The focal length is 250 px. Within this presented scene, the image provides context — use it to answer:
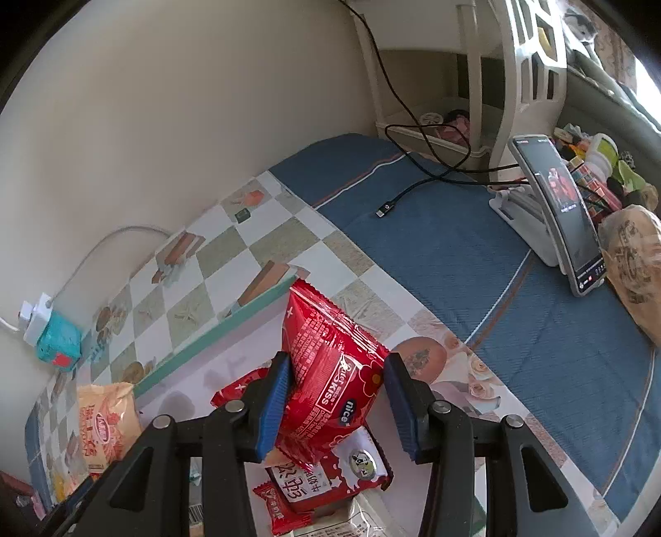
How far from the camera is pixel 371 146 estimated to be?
1.202ft

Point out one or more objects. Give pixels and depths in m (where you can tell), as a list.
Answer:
- stand (529, 224): 0.211 m
- brown bag (636, 269)
- red snack packet (330, 371): 0.108 m
- black cable (413, 181)

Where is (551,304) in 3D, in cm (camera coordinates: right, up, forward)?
(19.6, -1.2, 16.8)

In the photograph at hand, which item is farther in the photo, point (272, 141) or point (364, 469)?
point (272, 141)

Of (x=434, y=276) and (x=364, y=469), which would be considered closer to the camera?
(x=364, y=469)

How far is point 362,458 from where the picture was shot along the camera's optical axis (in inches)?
4.88

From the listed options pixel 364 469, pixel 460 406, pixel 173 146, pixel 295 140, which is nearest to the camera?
pixel 364 469

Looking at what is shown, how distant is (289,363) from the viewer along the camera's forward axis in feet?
0.36

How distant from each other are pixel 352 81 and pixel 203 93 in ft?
0.90

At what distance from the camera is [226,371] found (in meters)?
0.20

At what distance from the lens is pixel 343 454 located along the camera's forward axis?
0.419ft

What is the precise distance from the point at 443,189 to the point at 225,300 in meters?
0.28

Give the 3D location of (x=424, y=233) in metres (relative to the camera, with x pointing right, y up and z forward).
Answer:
(0.091, 0.059, 0.242)

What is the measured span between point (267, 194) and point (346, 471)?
33.8 cm

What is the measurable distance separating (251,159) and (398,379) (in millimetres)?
411

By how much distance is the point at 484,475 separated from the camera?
0.12 metres

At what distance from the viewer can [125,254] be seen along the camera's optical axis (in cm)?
31.5

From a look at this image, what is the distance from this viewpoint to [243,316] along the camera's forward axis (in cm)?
20.6
